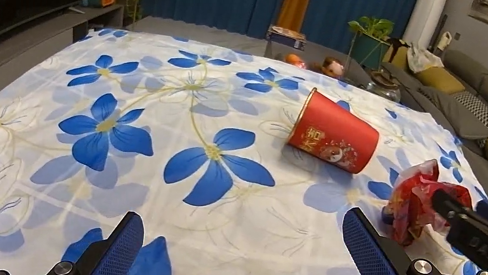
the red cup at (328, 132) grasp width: 5 cm
